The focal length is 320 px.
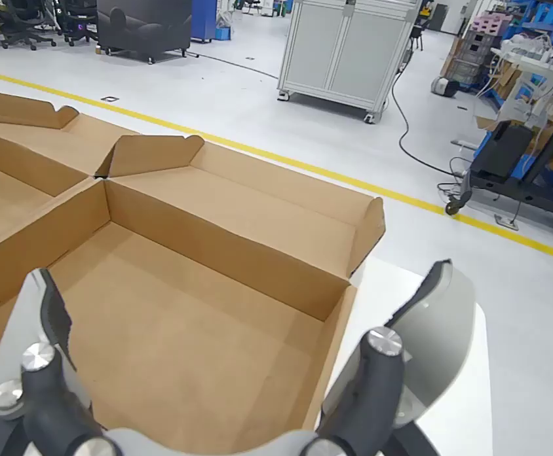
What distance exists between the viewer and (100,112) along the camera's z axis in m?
2.193

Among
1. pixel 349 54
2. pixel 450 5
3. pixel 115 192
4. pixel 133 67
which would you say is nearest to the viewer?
pixel 115 192

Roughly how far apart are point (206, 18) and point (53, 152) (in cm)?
495.5

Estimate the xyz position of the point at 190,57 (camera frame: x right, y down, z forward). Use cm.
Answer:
(-113.6, -223.3, 406.2)

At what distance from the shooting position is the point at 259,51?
498.3 centimetres

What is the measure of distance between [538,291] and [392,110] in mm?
2361

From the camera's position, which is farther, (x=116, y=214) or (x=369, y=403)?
(x=116, y=214)

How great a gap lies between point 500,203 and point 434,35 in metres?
5.340

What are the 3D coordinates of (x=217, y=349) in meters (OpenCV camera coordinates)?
(-0.061, 0.123, 0.305)

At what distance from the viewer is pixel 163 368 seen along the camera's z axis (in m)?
0.276

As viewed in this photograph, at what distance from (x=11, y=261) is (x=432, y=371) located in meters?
0.372

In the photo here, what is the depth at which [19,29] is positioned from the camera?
10.607 feet

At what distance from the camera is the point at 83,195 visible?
0.350 m

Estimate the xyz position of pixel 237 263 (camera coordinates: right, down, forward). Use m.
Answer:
(-0.049, 0.042, 0.365)

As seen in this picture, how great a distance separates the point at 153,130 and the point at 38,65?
1973mm

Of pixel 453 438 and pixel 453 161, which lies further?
pixel 453 161

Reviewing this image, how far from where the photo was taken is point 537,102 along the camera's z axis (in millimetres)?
1848

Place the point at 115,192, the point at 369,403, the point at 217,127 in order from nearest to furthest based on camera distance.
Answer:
the point at 369,403 → the point at 115,192 → the point at 217,127

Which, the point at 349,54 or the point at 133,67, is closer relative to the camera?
the point at 349,54

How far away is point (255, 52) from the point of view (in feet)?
15.941

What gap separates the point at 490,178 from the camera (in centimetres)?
201.1

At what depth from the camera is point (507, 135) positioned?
1.898m

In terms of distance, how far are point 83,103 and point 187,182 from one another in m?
2.458
